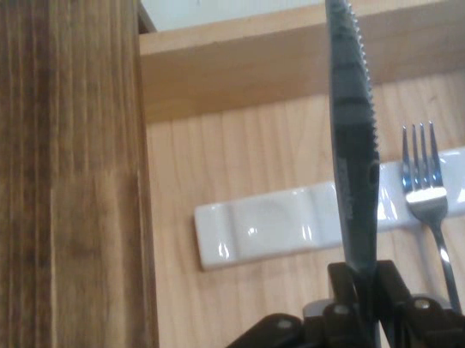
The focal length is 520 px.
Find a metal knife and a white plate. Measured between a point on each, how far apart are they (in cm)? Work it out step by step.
Metal knife: at (351, 102), depth ≈ 15.1 cm
White plate: at (286, 222), depth ≈ 35.8 cm
Gap across the image ≈ 4.4 cm
Depth gap = 35.8 − 15.1 = 20.7 cm
Straight-line distance = √(gap across the image² + depth gap²) = √(4.4² + 20.7²) = 21.2 cm
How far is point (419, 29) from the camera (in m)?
0.345
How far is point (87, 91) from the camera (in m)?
0.300
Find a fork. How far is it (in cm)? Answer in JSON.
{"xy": [425, 192], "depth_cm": 35.0}
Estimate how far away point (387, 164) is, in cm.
36.1
